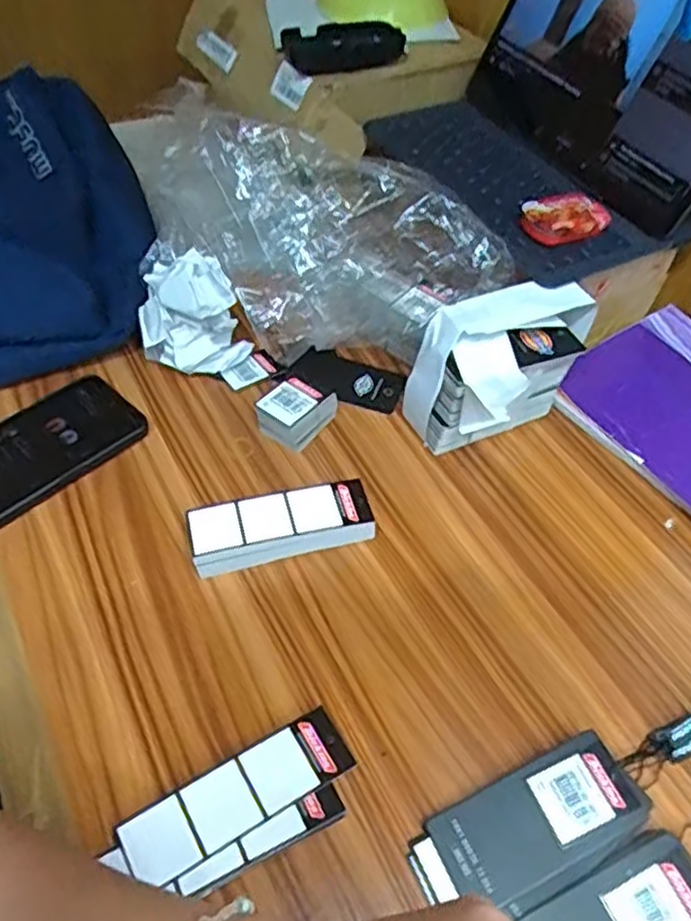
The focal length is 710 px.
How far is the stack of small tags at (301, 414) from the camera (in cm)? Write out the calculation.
Edge pixels: (281, 444), (333, 393)
Actual size ≈ 5.6 cm
Size in pixels = sqrt((333 - 281)^2 + (444 - 393)^2) = 73 px
Depth = focal length * actual size / size in pixels = 710 * 5.6 / 73 = 54.5 cm
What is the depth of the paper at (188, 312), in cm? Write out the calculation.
Edge pixels: (193, 248), (193, 374)
Actual size ≈ 10.0 cm
Size in pixels = 374 - 248 = 126 px
Depth = focal length * actual size / size in pixels = 710 * 10.0 / 126 = 56.3 cm
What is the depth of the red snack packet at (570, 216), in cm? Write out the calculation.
Edge pixels: (520, 228), (606, 209)
Actual size ≈ 6.8 cm
Size in pixels = sqrt((606 - 520)^2 + (228 - 209)^2) = 88 px
Depth = focal length * actual size / size in pixels = 710 * 6.8 / 88 = 54.9 cm
